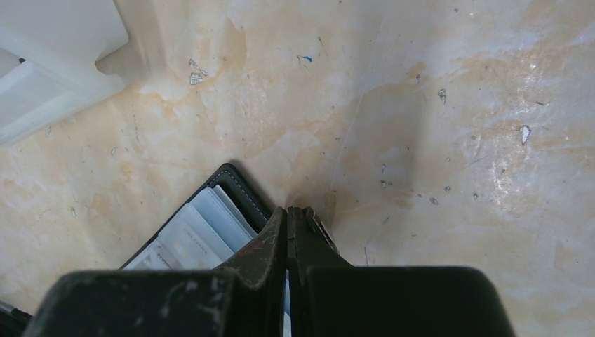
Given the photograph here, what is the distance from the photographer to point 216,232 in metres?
0.164

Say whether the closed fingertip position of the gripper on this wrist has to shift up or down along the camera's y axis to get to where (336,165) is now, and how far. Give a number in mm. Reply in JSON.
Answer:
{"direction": "up", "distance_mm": 23}

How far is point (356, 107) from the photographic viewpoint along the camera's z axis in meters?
0.123

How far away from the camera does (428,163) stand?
0.120m

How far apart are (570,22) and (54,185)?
1.022ft

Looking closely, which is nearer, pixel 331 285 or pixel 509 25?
pixel 331 285

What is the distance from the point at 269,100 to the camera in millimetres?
137

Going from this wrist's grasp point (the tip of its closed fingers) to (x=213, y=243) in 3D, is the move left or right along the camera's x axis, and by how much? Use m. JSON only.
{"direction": "left", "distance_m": 0.042}

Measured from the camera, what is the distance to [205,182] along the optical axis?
163 mm

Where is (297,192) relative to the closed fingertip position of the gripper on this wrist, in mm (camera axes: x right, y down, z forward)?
(4, -10, -1)

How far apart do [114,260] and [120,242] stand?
0.025 metres

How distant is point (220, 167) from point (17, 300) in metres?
0.377

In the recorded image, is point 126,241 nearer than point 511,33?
No

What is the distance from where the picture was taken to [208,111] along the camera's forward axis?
152 millimetres

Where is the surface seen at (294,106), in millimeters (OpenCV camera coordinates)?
(-2, -28, 133)

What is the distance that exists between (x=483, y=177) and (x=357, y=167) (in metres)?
0.048

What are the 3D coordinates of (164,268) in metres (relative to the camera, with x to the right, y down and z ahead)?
(-0.085, 0.062, 0.192)

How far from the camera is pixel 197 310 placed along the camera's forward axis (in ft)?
0.101

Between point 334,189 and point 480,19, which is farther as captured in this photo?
point 334,189

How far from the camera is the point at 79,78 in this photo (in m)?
0.124

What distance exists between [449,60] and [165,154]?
0.149 meters

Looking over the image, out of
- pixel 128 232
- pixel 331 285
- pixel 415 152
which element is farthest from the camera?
pixel 128 232

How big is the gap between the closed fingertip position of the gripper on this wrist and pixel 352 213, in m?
0.030

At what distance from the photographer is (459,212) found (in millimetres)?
122

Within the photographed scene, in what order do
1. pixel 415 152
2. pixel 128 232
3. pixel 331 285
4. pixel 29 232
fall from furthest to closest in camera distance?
pixel 29 232 > pixel 128 232 > pixel 415 152 > pixel 331 285

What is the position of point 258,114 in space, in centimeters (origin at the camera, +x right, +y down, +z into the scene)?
(-1.8, -2.6, 14.2)

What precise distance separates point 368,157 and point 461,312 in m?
0.101
